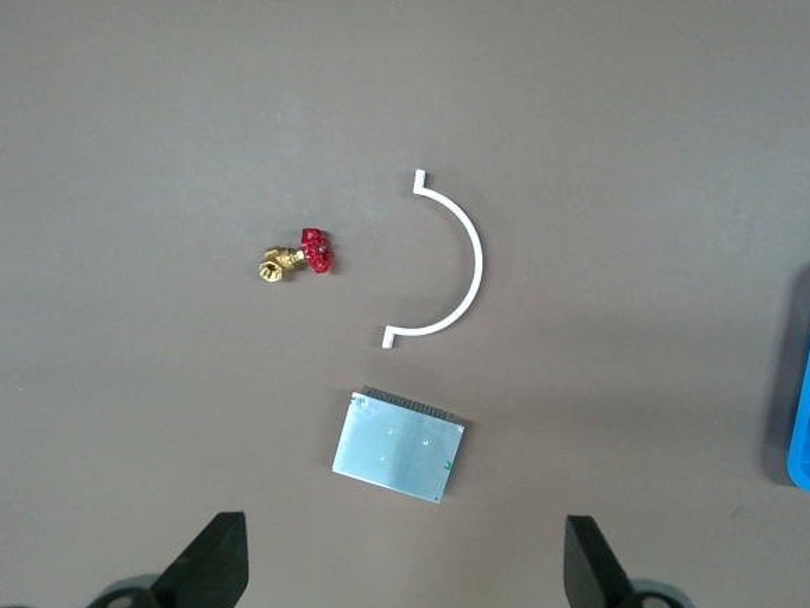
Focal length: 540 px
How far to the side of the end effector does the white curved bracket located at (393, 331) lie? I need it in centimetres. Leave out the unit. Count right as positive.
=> -4.1
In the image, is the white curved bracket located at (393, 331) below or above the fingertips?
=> Above
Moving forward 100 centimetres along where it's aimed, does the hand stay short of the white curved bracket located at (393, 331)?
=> No
